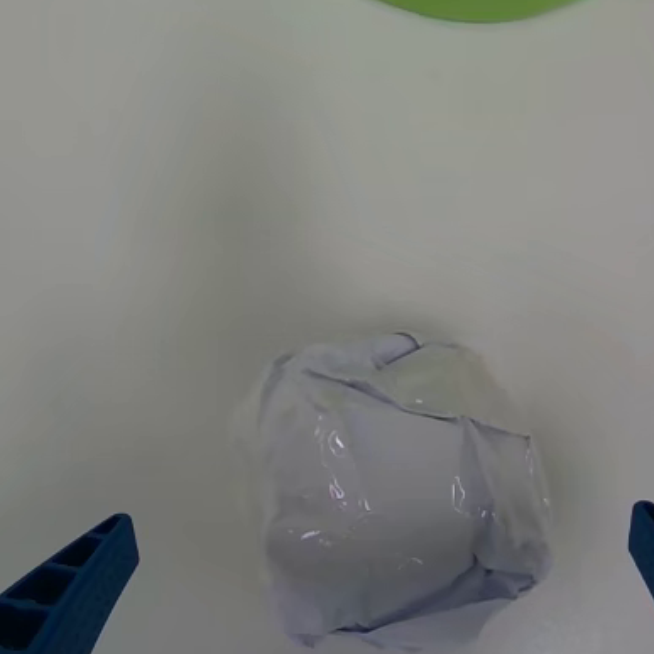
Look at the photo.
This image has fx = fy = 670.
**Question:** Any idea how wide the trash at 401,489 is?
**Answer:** It's about 6.1 centimetres across.

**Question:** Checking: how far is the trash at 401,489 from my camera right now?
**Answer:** Estimated at 13.2 centimetres.

